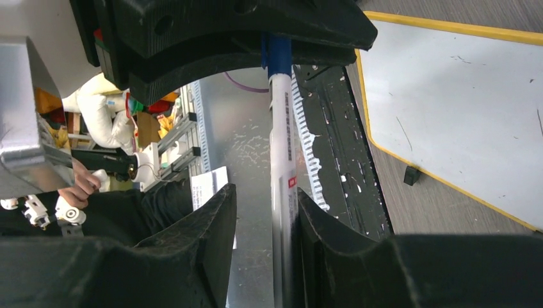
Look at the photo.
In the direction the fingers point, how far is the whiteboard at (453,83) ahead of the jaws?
12 centimetres
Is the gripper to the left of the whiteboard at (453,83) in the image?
yes
